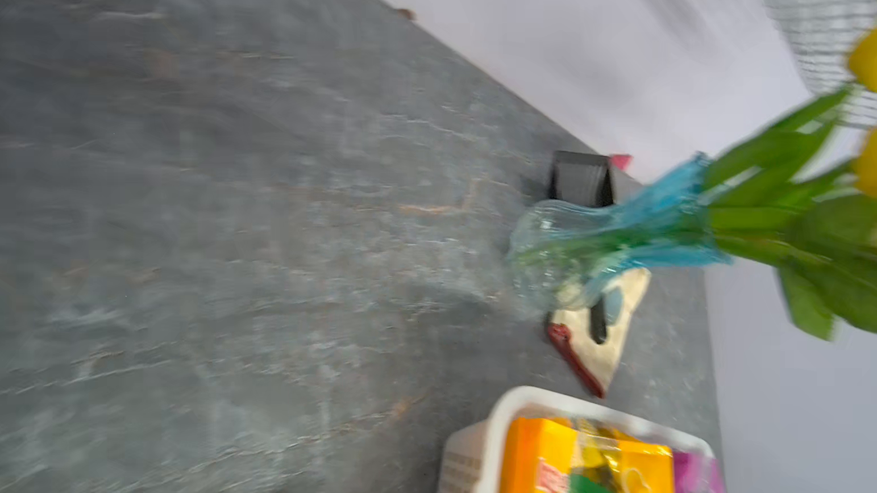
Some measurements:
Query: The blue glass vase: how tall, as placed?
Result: 18.8 centimetres.
